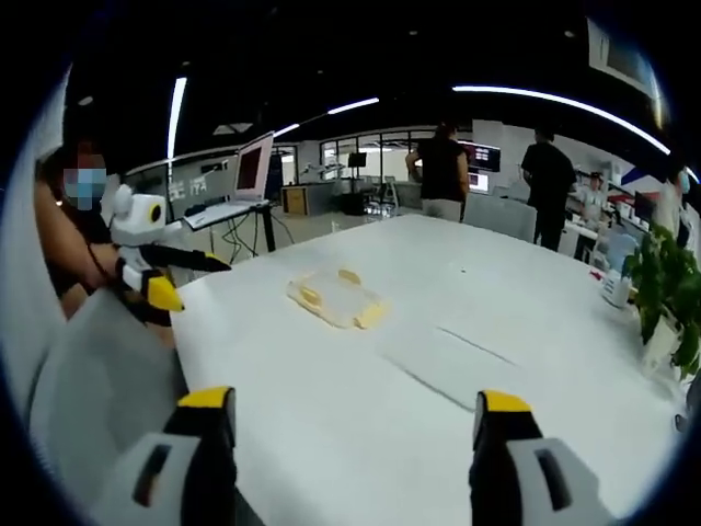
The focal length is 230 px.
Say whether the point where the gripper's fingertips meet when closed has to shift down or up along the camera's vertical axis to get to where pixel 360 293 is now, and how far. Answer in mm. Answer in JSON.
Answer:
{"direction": "up", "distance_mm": 30}

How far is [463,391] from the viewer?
229 mm

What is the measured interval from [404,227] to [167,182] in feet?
19.05

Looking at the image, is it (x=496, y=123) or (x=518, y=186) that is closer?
(x=518, y=186)

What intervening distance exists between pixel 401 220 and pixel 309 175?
4861 millimetres

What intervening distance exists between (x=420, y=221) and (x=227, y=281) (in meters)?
0.84

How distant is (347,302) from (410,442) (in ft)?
0.86

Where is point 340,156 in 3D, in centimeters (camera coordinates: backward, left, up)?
(-527.1, 31.4, 316.4)

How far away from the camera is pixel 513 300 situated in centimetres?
39.6

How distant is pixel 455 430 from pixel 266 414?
0.20 meters

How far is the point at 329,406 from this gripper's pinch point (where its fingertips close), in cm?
13.5

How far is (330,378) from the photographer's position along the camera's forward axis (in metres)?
0.26

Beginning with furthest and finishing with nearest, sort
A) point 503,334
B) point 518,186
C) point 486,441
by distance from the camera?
point 518,186 → point 503,334 → point 486,441

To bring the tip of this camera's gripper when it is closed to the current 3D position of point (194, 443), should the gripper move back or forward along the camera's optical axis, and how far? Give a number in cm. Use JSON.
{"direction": "back", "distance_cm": 7.7}

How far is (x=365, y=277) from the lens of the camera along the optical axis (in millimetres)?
504

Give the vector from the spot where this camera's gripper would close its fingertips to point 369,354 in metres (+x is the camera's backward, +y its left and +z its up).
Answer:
(-0.171, -0.012, -0.045)

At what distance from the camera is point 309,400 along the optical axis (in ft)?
0.76

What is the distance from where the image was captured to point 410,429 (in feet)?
0.64

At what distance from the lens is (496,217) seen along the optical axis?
1.06 meters

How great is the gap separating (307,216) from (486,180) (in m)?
3.48

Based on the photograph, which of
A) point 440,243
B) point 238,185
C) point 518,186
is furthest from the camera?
point 518,186

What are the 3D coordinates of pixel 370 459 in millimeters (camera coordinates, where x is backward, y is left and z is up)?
(-168, -17, -169)

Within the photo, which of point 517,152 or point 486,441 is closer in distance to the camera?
point 486,441

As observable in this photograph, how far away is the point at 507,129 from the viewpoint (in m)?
2.98

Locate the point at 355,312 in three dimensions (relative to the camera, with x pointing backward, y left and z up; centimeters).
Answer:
(-37.8, -0.5, -5.4)

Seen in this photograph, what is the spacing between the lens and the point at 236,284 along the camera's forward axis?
496mm

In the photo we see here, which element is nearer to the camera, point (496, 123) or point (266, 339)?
point (266, 339)
